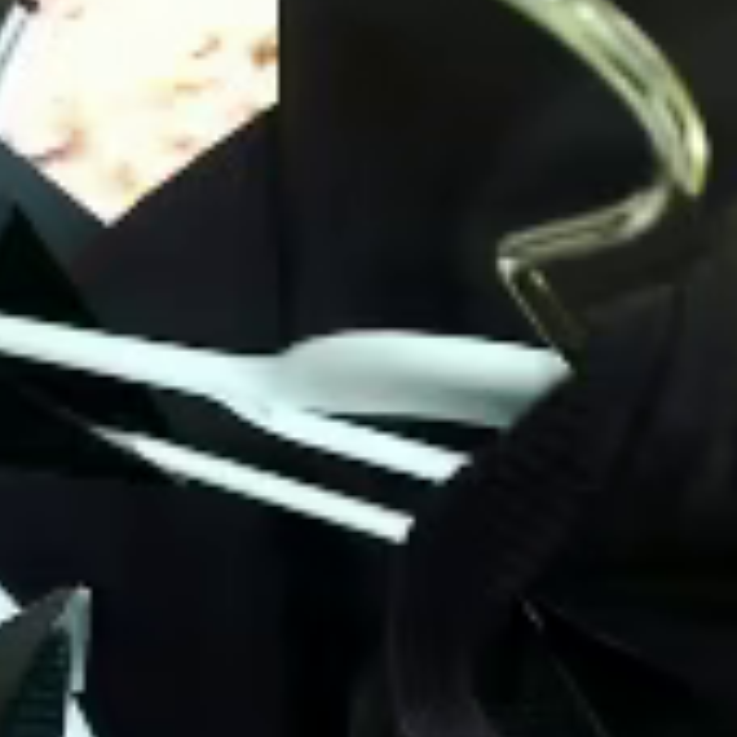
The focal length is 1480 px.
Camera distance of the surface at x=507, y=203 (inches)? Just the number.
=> 18
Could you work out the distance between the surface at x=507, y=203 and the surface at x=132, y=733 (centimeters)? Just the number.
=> 22
